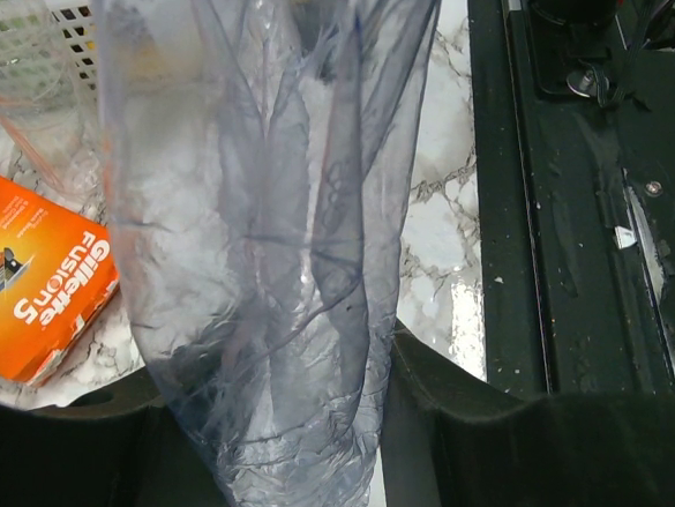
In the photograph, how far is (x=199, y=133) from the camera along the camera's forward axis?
63 mm

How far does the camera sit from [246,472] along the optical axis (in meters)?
0.094

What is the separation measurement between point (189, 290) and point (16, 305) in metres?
0.254

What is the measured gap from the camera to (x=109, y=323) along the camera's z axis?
27.7cm

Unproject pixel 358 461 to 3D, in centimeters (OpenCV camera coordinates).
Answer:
(0.5, 5.0, 10.8)

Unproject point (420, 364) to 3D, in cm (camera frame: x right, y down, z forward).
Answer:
(1.7, 2.3, 9.3)

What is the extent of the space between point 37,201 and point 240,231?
293 mm

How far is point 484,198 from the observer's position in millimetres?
313

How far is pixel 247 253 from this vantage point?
0.228 ft

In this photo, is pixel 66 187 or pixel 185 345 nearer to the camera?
pixel 185 345

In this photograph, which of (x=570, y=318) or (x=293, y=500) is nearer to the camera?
(x=293, y=500)

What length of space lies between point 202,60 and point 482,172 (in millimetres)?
292

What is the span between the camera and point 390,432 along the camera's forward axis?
100mm

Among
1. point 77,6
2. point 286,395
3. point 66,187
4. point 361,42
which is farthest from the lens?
point 66,187

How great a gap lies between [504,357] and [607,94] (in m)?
0.221

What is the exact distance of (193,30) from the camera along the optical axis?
59 millimetres

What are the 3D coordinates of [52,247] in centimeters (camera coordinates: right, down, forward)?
(-17.9, -0.4, 27.8)

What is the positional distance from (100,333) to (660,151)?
1.286ft

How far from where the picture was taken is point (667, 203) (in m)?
0.295

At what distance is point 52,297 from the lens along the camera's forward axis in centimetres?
26.4

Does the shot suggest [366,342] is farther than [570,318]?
No

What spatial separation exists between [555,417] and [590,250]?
0.292 m

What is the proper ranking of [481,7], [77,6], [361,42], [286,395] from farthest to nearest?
[481,7]
[77,6]
[286,395]
[361,42]
